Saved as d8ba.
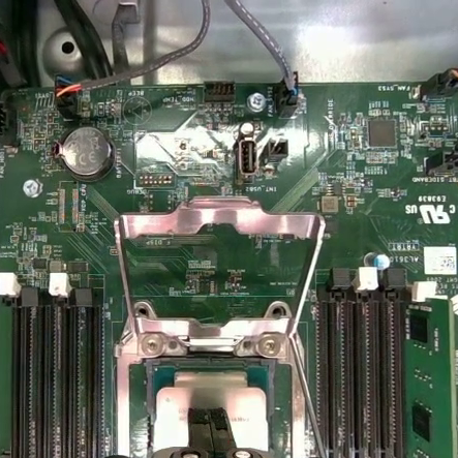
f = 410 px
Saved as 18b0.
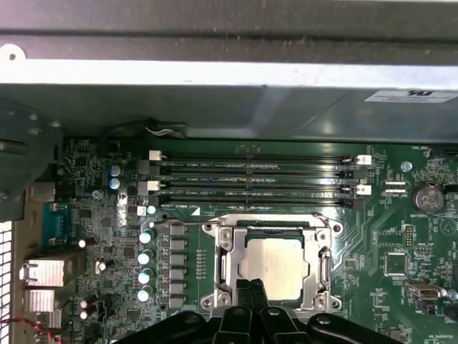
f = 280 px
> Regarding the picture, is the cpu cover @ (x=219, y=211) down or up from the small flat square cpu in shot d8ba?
up
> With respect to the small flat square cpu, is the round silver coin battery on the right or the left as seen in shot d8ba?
left
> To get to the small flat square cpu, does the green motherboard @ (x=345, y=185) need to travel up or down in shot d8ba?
down
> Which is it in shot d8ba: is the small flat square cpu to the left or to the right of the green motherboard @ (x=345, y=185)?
left
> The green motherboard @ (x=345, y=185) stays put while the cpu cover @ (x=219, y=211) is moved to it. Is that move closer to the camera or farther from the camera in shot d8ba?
farther
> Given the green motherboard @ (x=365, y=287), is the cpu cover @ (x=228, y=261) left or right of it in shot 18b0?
left
